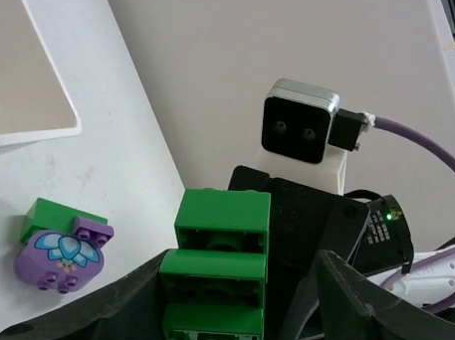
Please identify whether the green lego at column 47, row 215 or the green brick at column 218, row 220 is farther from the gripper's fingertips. The green lego.
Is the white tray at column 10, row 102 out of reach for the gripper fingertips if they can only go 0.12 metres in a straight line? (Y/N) Y.
